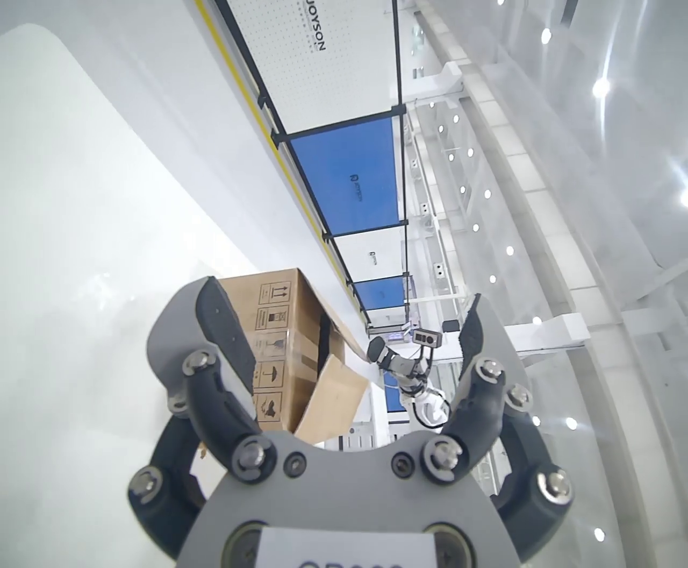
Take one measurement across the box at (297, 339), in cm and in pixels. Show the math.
True size ≈ 28.1 cm
Edge pixels: (279, 271), (325, 439)
Size in the image = √((325 - 279)² + (439 - 271)²) = 174 px
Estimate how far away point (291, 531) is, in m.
0.047
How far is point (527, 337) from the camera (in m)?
5.833
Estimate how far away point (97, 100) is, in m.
0.267
